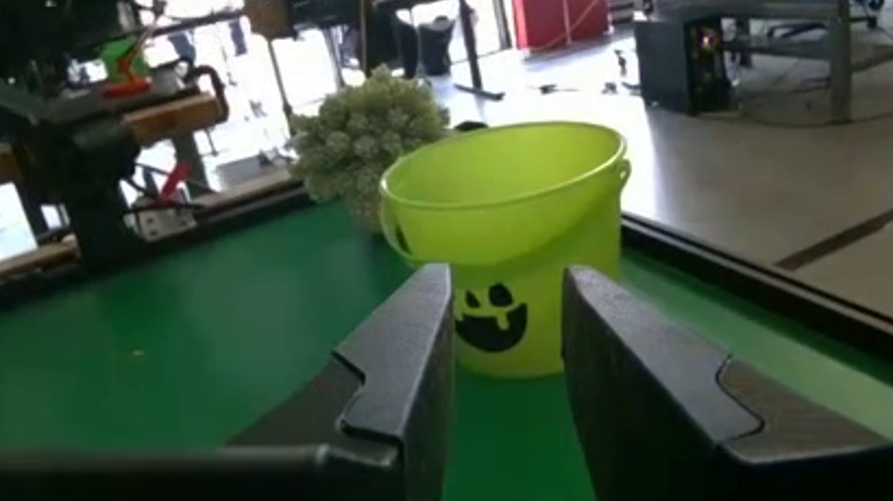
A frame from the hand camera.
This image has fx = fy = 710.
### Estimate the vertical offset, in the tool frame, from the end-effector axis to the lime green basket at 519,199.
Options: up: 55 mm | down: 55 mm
down: 55 mm

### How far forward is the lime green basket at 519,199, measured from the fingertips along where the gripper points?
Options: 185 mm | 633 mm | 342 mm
185 mm

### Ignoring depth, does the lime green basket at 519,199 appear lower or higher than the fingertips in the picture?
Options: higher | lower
higher

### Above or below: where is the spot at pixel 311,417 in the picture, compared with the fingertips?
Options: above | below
below

